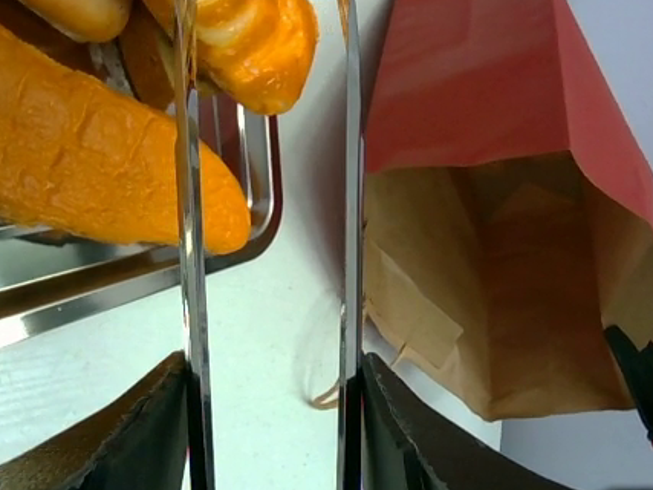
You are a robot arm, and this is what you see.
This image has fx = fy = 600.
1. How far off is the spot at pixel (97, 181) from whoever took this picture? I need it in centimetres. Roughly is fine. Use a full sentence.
In this image, the depth of the spot at pixel (97, 181) is roughly 23 centimeters.
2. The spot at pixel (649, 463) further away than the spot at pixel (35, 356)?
yep
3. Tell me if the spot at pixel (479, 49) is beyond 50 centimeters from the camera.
nope
